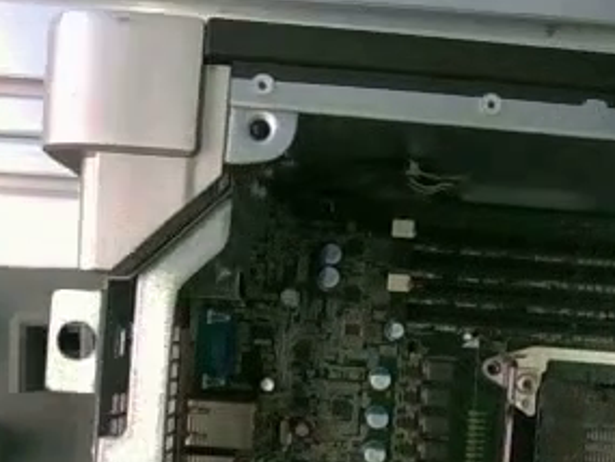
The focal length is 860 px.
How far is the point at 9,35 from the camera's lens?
0.375 meters

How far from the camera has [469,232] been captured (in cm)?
33.7

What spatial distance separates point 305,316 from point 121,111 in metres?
0.161

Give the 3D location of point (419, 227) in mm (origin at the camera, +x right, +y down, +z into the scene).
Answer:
(44, -1, 336)

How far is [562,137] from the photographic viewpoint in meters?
0.195

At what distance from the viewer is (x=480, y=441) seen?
327 mm

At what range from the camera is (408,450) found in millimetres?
328

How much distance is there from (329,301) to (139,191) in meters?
0.155

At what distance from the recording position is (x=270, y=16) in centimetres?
37.3

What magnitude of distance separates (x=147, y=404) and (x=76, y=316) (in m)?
0.027

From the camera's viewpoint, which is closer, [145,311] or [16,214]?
[145,311]

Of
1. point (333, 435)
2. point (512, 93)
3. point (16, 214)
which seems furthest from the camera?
point (16, 214)

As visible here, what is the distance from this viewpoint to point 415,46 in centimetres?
19.3

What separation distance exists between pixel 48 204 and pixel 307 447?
5.80 inches

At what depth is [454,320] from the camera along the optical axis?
0.333m

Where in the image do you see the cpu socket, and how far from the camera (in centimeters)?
(596, 450), 32.4 centimeters

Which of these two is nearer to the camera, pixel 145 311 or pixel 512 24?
pixel 145 311

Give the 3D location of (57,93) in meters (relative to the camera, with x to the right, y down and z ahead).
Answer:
(-0.055, -0.030, 0.198)
